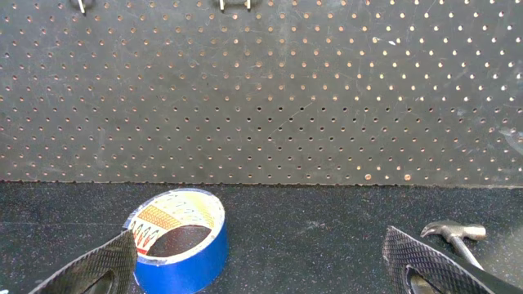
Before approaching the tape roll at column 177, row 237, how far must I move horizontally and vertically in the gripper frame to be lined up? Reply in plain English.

You'd move 9.2 cm left and 14.6 cm down.

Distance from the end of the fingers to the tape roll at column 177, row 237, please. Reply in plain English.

Around 21.8 cm to the tape roll at column 177, row 237.

